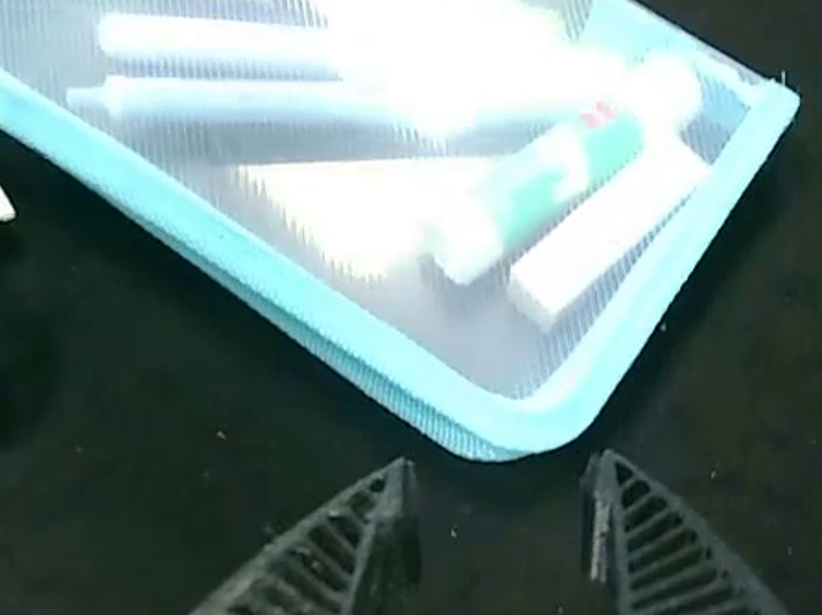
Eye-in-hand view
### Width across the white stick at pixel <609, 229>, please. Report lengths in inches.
0.7

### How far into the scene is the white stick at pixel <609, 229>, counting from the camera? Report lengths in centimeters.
22.9

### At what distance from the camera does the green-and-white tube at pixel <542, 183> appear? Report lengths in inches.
9.2

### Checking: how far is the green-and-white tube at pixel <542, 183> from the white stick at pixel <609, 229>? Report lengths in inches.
0.9

